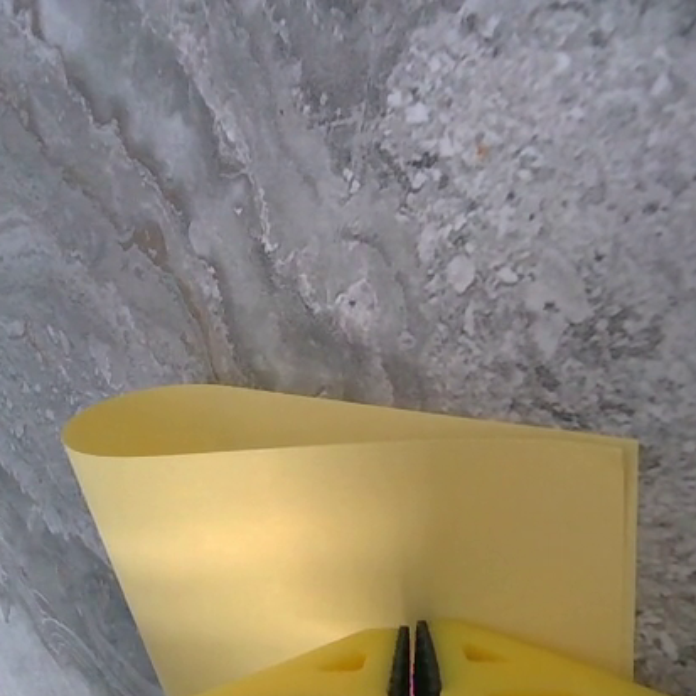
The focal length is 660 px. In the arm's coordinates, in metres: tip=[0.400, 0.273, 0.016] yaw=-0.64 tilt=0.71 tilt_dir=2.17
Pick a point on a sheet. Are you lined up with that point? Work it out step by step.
Sheet: at (376, 524)
Spot straight below the gripper: (427, 647)
Offset right in the picture: about -0.004 m
Offset up in the picture: about 0.020 m
Picture right, in the arm's axes = (cos(yaw), sin(yaw)) = (cos(-0.64), sin(-0.64)) = (0.802, -0.597)
Picture up, in the arm's axes = (-sin(yaw), cos(yaw)) = (0.597, 0.802)
Move = offset right * picture right + offset up * picture up = -0.004 * (0.802, -0.597) + 0.020 * (0.597, 0.802) = (0.009, 0.018) m
Goal = tip + move = (0.400, 0.273) + (0.009, 0.018) = (0.409, 0.291) m
Distance to move = sqrt(0.009^2 + 0.018^2) = 0.02012 m
Lined up (within 0.02 m)? 0.02012 >= 0.02, so no
